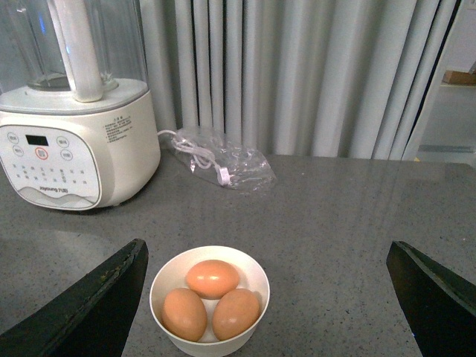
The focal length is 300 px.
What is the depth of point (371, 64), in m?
0.583
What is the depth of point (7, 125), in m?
0.383
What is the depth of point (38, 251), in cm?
39.9
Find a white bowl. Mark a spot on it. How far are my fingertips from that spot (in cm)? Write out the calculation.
Where the fingertips would meet: pixel (261, 248), depth ≈ 10.0 cm
White bowl: pixel (171, 277), depth ≈ 31.8 cm
Forward = object depth − fingertip depth = 31.8 − 10.0 = 21.8 cm
Right of the fingertips ≈ -8.0 cm
Down from the fingertips ≈ 7.9 cm
Straight-line distance = √(forward² + right² + down²) = √(21.8² + (-8.0)² + 7.9²) = 24.5 cm
